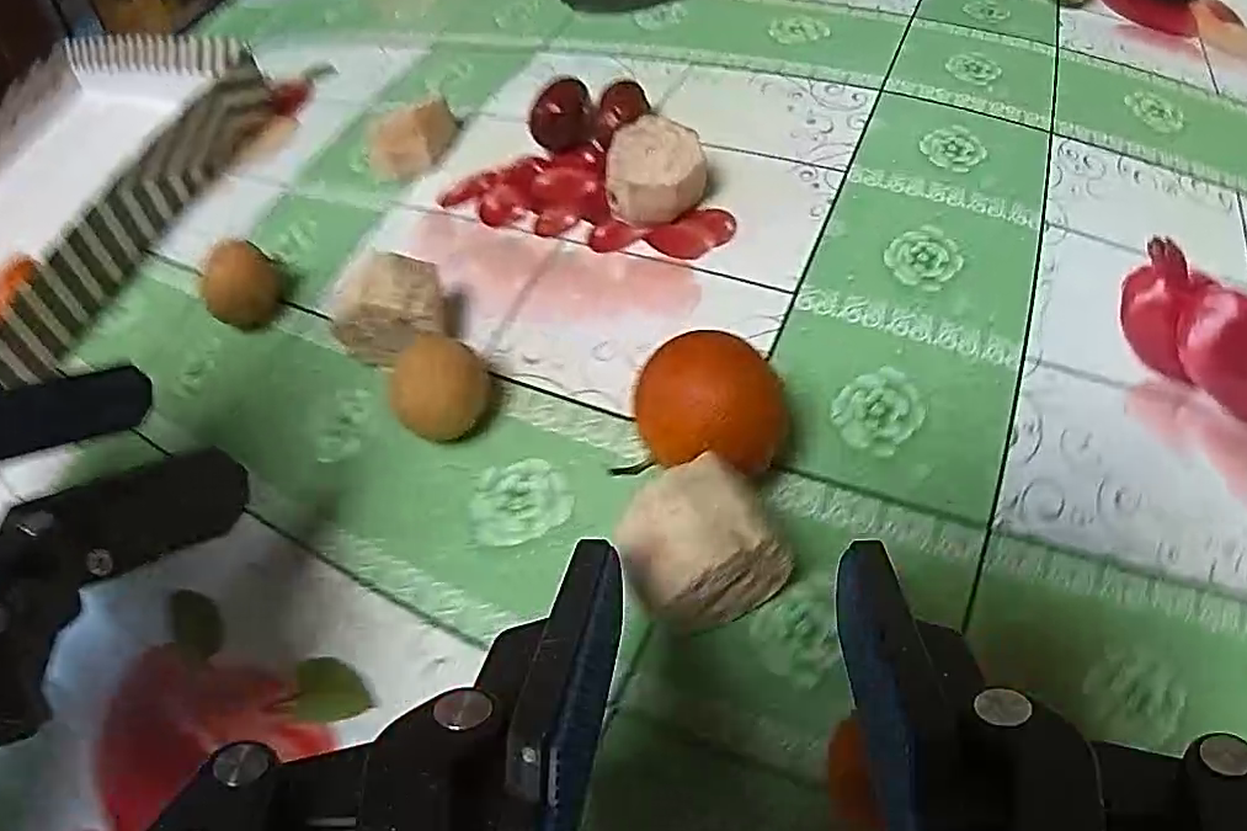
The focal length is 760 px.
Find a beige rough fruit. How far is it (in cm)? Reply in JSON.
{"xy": [440, 384], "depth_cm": 16.0}
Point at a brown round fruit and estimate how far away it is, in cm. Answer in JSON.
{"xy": [563, 112], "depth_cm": 22.0}
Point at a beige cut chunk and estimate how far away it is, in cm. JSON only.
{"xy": [699, 552], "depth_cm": 12.4}
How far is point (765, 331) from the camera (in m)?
0.182
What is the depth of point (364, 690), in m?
0.136
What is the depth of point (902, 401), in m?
0.167
